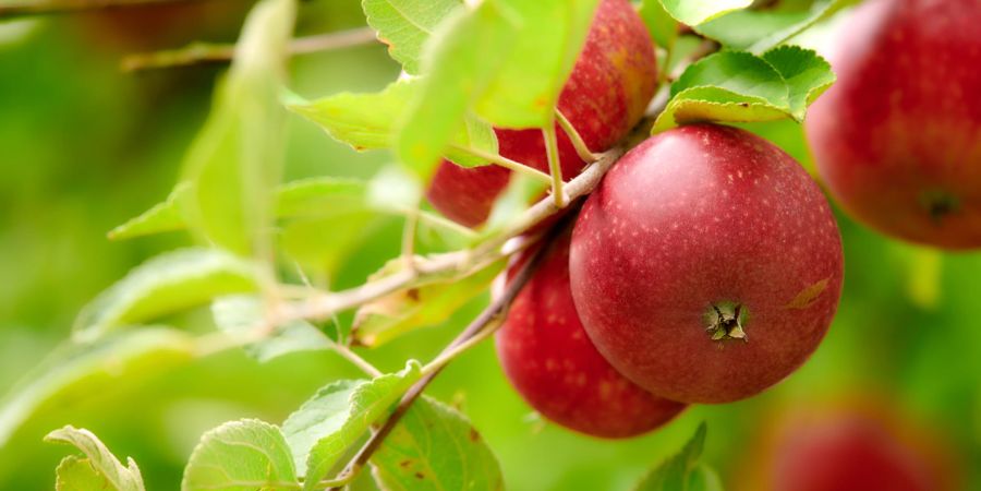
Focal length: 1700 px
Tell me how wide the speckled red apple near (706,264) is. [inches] 2.9 inches wide.
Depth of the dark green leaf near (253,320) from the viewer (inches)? It's roughly 20.6 inches from the lens.
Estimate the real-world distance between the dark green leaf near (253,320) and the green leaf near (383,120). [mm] About 115 millimetres, straight-line.
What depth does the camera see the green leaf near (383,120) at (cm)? 43.2 centimetres or so.
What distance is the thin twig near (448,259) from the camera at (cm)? It's about 40.7 centimetres away.
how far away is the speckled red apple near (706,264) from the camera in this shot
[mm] About 441 millimetres from the camera.
